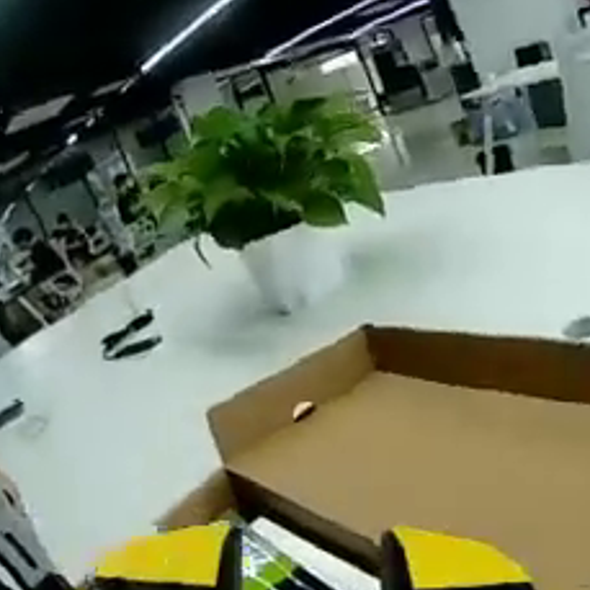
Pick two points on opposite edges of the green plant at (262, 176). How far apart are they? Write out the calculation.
Real span ~ 17.7 cm
Edge pixels: (256, 111), (268, 234)
Span in pixels = sqrt((268 - 256)**2 + (234 - 111)**2) = 124 px
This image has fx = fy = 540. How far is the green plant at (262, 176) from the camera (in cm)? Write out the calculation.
Distance from the camera = focal length * real span / span in pixels = 540 * 17.7 / 124 = 77.1 cm
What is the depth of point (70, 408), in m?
0.849
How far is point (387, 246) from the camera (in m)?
0.936
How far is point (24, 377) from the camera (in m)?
1.182
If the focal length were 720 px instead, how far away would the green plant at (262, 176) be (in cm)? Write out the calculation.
Distance from the camera = focal length * real span / span in pixels = 720 * 17.7 / 124 = 102.8 cm
